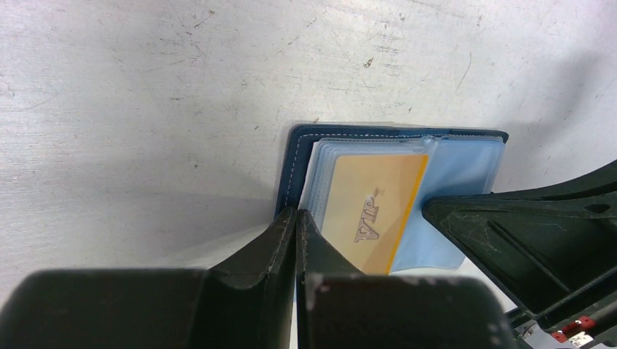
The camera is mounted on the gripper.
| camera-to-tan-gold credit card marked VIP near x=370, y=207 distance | 164 millimeters. |
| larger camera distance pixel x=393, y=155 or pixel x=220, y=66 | Pixel x=393, y=155. |
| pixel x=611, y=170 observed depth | 173 millimeters. |
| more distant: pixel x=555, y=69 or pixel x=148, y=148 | Pixel x=555, y=69. |
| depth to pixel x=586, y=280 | 156 millimeters. |
